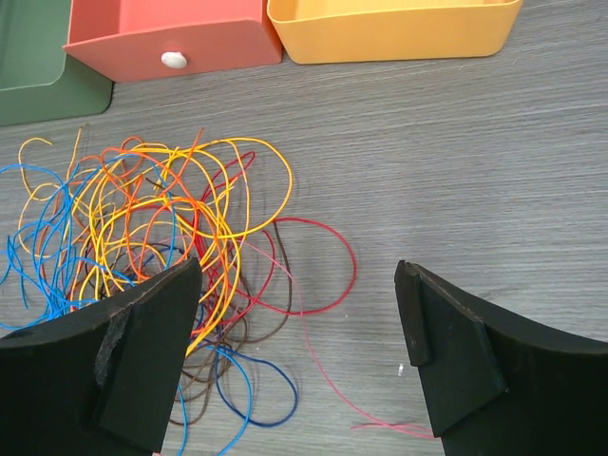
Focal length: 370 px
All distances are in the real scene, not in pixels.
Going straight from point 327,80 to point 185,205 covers 168mm.
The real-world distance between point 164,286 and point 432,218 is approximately 219mm.
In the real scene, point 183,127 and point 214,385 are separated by 232mm, point to point.
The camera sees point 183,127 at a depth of 352mm.
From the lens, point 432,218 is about 281mm away.
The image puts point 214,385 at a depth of 297mm.
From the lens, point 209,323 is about 275mm away.
